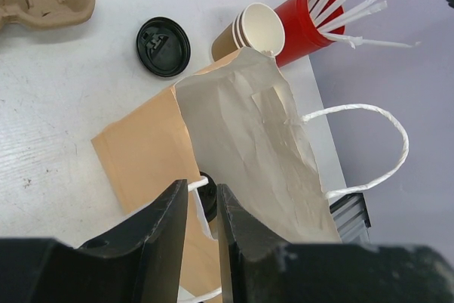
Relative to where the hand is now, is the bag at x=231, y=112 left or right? Right.
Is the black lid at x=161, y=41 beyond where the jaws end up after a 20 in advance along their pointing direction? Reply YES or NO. NO.
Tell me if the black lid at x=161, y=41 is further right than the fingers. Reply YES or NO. NO.
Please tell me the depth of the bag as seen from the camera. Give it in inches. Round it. 13 in.
